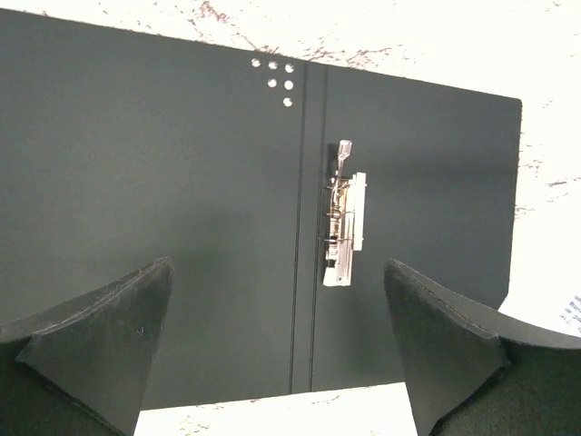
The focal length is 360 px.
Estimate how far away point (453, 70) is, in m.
0.364
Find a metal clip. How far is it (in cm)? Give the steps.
Pixel: (343, 240)
Edges: (341, 285), (350, 142)
Size in pixels = sqrt((350 - 341)^2 + (285 - 142)^2) = 143 px
Real size: about 13.3 cm
Depth = focal length * real size / size in pixels = 360 * 13.3 / 143 = 33.5 cm
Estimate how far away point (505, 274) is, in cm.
39.9
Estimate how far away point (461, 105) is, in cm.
36.8
